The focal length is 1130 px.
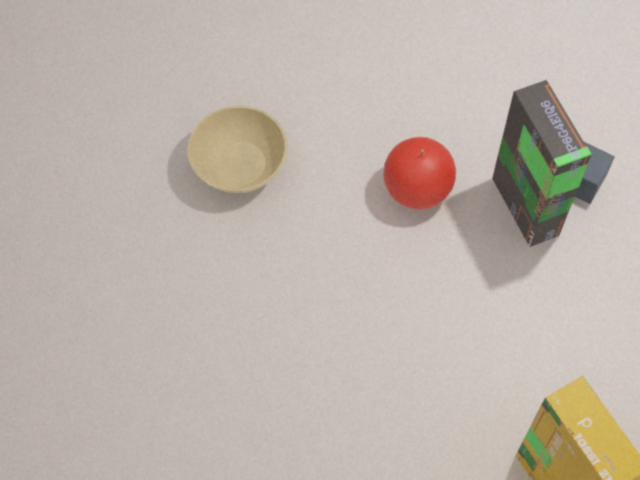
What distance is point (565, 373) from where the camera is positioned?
1.162 meters

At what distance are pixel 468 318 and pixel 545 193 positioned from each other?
6.28 inches

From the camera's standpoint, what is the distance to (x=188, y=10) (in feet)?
4.519

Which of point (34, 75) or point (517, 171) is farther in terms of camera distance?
point (34, 75)

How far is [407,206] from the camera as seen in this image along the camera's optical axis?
1.223 m

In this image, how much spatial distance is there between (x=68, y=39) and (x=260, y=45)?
231 millimetres

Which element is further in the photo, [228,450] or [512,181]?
[512,181]

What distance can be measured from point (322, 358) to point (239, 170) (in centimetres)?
24.2

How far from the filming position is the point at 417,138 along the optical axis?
3.988ft

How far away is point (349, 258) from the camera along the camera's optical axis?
4.017ft

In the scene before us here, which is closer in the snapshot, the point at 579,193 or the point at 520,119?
the point at 520,119

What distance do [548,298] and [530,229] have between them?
2.97 inches

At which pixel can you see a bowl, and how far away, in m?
(237, 149), 1.283 m

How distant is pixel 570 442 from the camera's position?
37.78 inches

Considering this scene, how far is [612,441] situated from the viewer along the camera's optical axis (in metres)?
0.947

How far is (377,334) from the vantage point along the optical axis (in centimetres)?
118.4

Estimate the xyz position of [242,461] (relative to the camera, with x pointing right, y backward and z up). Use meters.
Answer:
(-0.077, -1.125, -0.220)

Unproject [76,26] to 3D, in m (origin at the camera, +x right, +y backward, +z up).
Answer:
(-0.294, -1.369, 0.258)
